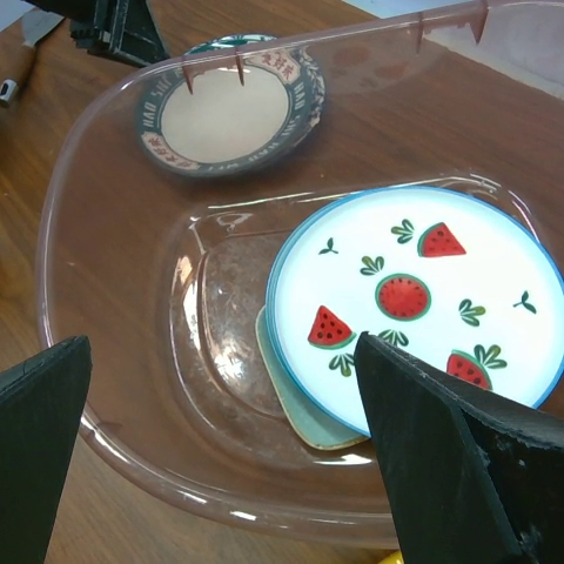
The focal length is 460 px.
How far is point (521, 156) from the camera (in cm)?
43.9
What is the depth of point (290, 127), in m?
0.459
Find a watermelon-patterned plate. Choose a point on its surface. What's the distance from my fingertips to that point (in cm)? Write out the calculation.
Where the fingertips would meet: pixel (221, 345), depth ≈ 14.9 cm
Watermelon-patterned plate: pixel (423, 267), depth ≈ 36.0 cm
Ahead = object depth - fingertip depth = 36.0 - 14.9 = 21.1 cm
Right of the fingertips ≈ 15.6 cm
Down from the fingertips ≈ -3.5 cm
Straight-line distance = sqrt(ahead^2 + right^2 + down^2) = sqrt(21.1^2 + 15.6^2 + (-3.5)^2) = 26.5 cm
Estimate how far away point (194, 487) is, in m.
0.223
